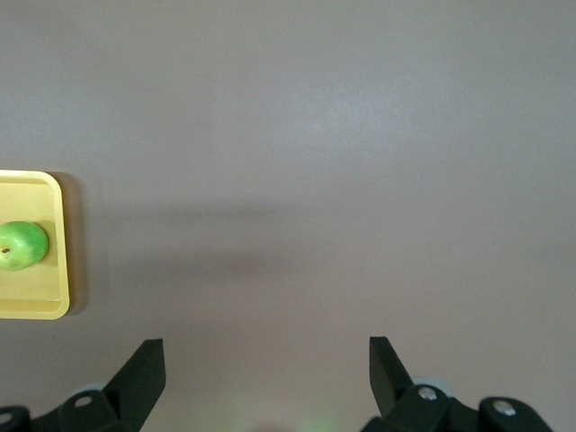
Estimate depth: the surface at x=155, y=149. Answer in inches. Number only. 23.4
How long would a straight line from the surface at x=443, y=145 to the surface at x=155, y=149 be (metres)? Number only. 0.492
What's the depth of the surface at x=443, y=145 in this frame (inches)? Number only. 23.3
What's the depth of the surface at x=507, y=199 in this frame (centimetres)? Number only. 60.7
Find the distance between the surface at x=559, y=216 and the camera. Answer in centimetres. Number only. 61.2
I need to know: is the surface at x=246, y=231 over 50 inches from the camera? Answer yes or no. No
